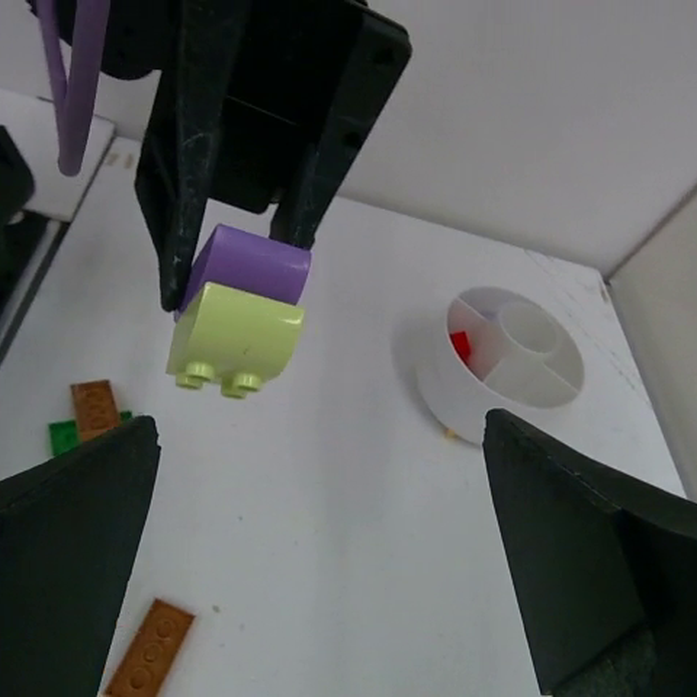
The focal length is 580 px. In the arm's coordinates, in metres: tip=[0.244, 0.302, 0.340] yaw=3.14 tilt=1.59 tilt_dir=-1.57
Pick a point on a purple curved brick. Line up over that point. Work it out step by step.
Purple curved brick: pixel (240, 260)
Where the gripper would land: (172, 679)
Error right in the picture ≈ -0.028 m (measured parallel to the ground, though from here the point appears right of the landing spot)
Error up in the picture ≈ 0.054 m
Picture right, in the arm's axes = (cos(yaw), sin(yaw)) = (cos(3.14), sin(3.14)) = (-1.000, 0.002)
Picture up, in the arm's axes = (-sin(yaw), cos(yaw)) = (-0.002, -1.000)
Move = error right × picture right + error up × picture up = -0.028 × (-1.000, 0.002) + 0.054 × (-0.002, -1.000) = (0.028, -0.054) m
New position = tip + move = (0.244, 0.302) + (0.028, -0.054) = (0.272, 0.248) m
Length of the move = √(0.028² + (-0.054)²) = 0.061 m
Lined up before the move (within 0.02 m)? 0.061 ≥ 0.02, so no
